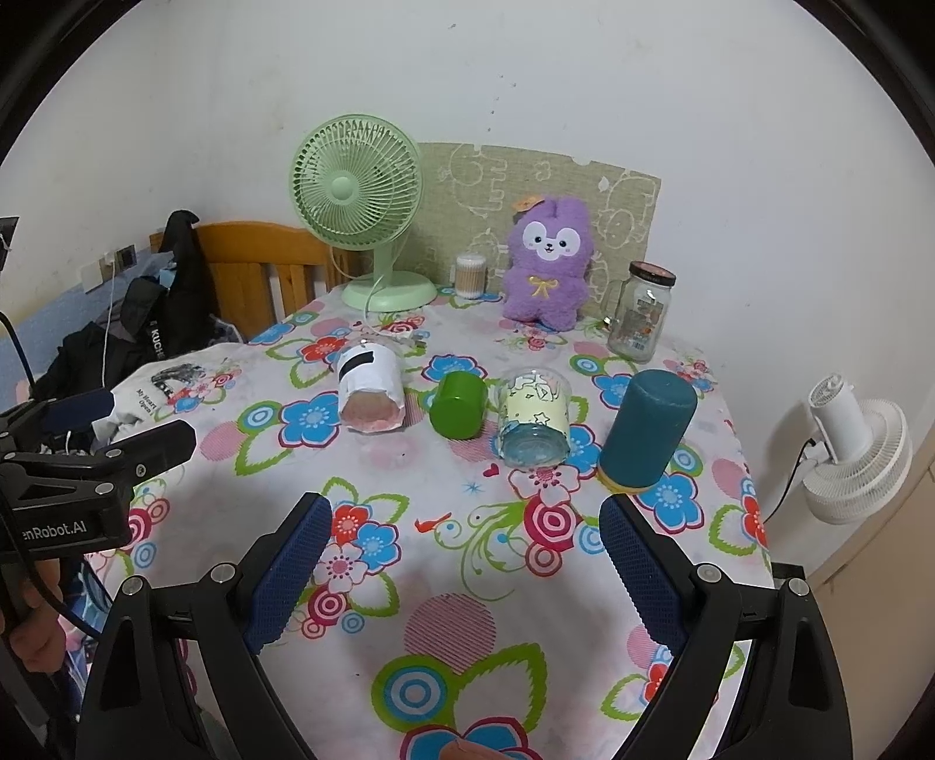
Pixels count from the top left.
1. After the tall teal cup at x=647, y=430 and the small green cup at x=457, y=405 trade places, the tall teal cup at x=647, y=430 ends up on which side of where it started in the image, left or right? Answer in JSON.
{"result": "left"}
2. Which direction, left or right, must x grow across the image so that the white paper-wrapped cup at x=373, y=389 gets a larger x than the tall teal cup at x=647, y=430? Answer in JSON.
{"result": "left"}
